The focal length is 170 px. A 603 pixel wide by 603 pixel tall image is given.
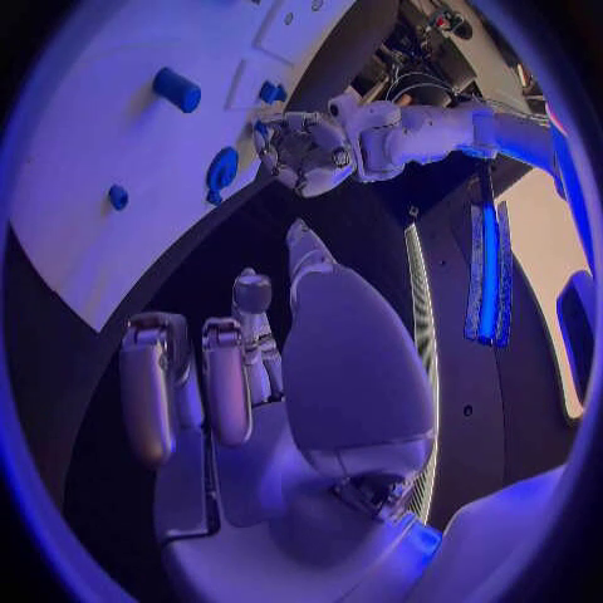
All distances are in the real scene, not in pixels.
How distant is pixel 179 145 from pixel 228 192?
187 mm

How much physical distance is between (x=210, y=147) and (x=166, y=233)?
111 millimetres

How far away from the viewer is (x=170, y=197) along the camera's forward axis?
157mm

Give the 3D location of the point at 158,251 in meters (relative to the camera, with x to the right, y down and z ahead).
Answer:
(-0.202, -0.056, 0.193)

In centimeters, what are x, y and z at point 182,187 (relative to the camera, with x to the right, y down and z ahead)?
(-14.7, -11.5, 16.8)

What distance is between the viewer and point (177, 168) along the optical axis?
0.14 metres

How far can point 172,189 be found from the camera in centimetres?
15.3

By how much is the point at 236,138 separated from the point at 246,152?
0.197ft

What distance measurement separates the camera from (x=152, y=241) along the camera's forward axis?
0.553 ft

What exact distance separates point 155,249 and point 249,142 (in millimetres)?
207

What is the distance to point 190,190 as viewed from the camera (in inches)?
7.33

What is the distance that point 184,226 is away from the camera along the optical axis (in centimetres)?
22.3

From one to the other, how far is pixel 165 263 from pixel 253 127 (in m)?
0.24

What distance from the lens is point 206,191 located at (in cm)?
22.5

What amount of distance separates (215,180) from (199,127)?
0.286ft

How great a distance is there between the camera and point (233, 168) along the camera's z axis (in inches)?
8.91

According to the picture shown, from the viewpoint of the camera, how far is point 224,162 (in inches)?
7.97

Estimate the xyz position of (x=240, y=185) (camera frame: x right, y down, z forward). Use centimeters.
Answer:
(-12.9, -20.6, 33.4)
